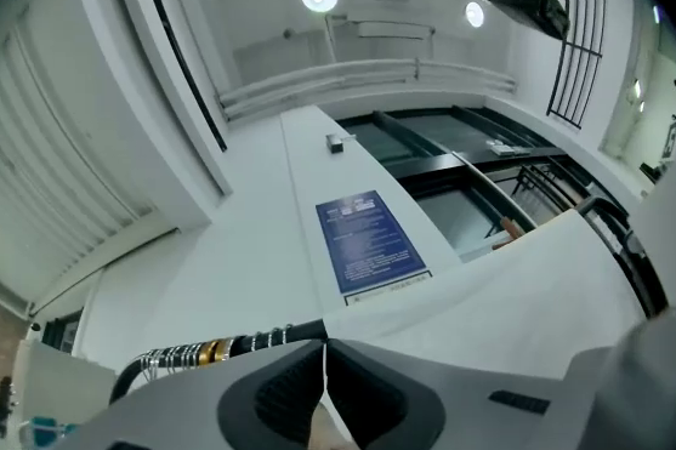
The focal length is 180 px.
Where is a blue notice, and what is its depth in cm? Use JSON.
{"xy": [373, 245], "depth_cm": 65.6}
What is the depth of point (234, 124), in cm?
242.3
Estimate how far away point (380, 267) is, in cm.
60.0
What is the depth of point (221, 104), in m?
2.177
